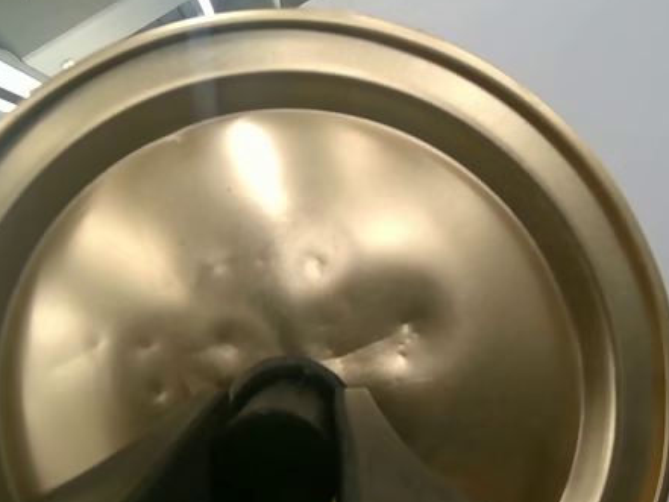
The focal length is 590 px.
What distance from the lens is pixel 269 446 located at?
105 mm

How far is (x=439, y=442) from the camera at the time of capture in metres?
0.154

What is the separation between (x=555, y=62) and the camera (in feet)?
1.172

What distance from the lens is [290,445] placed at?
10.5 cm

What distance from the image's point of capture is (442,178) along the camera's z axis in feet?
0.523
